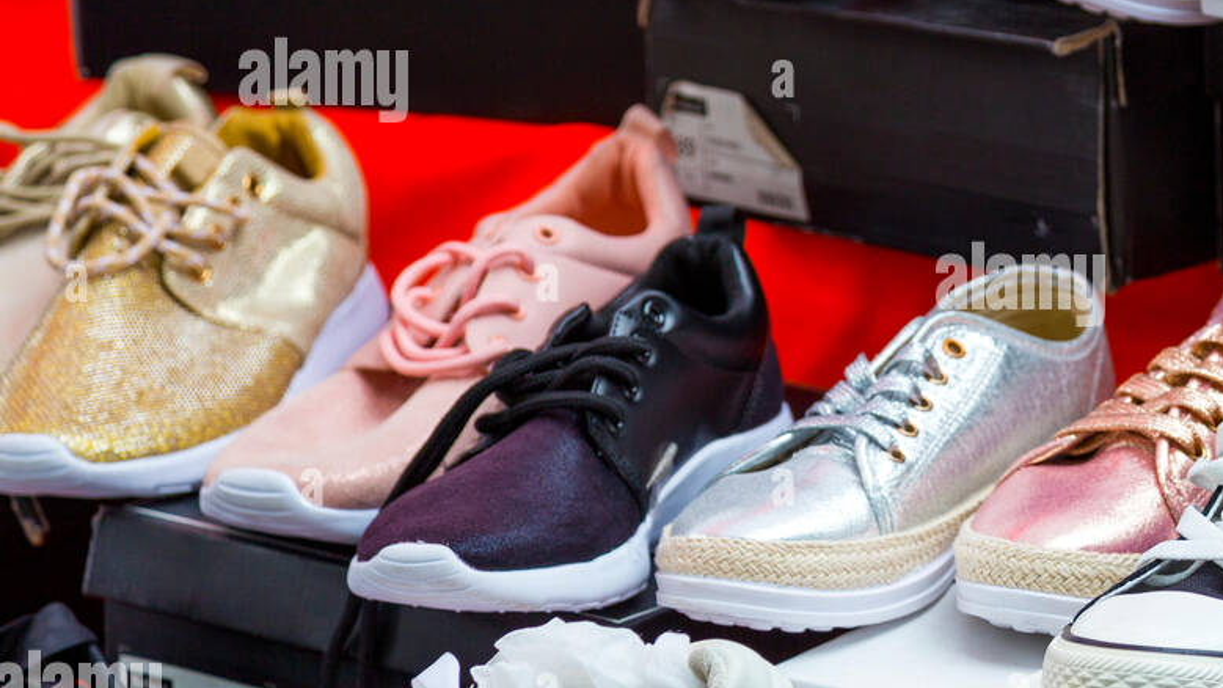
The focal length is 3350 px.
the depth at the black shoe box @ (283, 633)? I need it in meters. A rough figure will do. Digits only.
1.3
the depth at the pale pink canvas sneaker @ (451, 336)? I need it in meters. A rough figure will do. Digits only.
1.4
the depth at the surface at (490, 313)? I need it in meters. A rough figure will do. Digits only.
1.4
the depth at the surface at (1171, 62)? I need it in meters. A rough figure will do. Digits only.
1.4
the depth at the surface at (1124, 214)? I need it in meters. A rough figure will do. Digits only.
1.4
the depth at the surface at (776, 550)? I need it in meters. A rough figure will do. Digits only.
1.2
